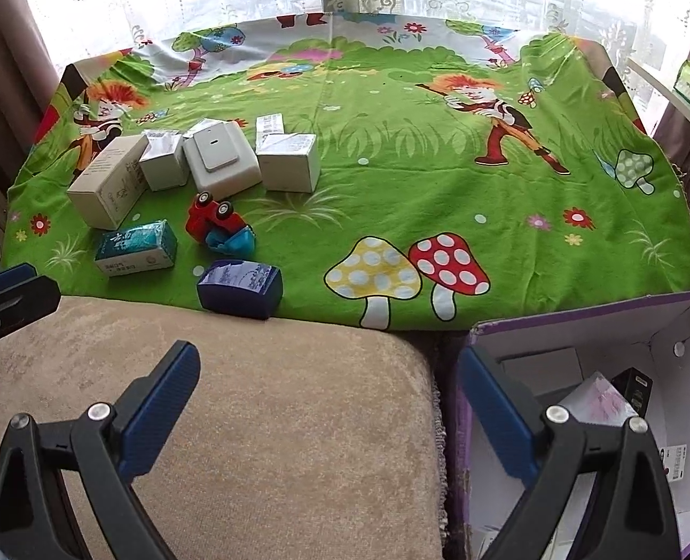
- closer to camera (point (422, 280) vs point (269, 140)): Point (422, 280).
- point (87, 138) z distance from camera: 0.342 m.
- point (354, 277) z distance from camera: 0.223 m.
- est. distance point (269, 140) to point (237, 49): 0.443 m.
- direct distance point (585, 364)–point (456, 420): 0.162 m.
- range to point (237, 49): 0.507 m.
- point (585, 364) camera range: 0.236 m.
